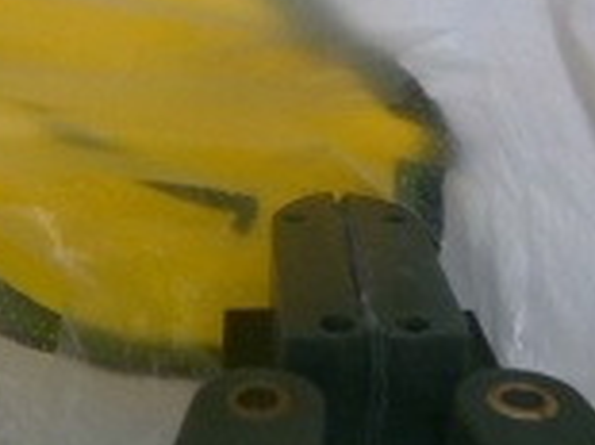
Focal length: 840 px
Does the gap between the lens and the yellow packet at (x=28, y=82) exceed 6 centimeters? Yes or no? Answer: Yes.
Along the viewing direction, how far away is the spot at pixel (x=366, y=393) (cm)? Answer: 7.8 centimeters.
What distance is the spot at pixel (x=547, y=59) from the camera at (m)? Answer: 0.115 meters.
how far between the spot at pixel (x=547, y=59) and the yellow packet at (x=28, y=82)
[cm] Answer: 7.0 centimeters.
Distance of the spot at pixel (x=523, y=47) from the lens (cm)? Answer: 11.6 centimeters.
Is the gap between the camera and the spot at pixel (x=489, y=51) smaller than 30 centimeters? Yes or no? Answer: Yes.
